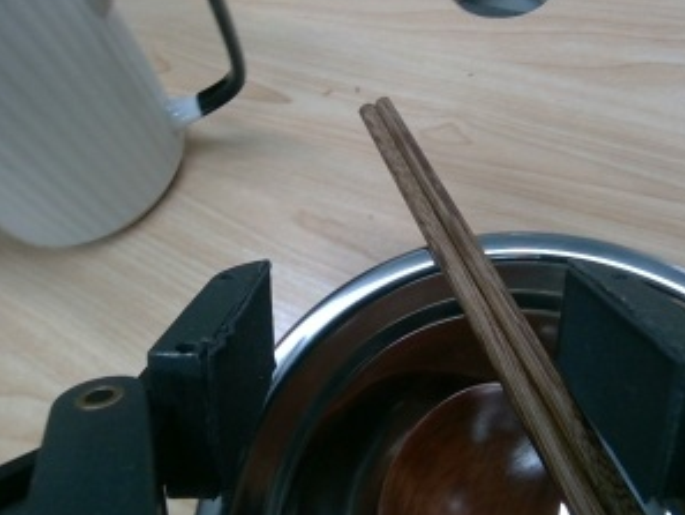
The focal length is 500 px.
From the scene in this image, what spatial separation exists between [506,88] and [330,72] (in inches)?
3.12

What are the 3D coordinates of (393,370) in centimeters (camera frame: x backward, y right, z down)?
(-13.3, 1.4, 3.0)

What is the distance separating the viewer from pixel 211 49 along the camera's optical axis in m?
0.257

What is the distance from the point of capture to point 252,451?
0.090 metres

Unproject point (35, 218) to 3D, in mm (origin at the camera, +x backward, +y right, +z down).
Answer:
(-186, -110, -14)

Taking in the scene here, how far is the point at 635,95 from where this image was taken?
0.194 metres

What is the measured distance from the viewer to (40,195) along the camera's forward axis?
17.6cm

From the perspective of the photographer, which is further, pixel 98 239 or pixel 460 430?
pixel 98 239

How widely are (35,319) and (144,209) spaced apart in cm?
5.7

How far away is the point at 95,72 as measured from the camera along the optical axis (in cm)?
16.4

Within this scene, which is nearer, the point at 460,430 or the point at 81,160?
the point at 460,430

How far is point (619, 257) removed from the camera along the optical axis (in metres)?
0.094

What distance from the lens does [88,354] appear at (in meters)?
0.184

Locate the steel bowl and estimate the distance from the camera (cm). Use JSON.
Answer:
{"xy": [395, 289], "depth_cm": 12.0}

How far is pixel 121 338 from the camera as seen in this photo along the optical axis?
0.185m

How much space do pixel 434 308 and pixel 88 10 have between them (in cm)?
13.6

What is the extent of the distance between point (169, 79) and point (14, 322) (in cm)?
13.0

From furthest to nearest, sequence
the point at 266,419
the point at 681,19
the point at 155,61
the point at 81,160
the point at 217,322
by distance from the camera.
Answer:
the point at 155,61 > the point at 681,19 > the point at 81,160 > the point at 266,419 > the point at 217,322
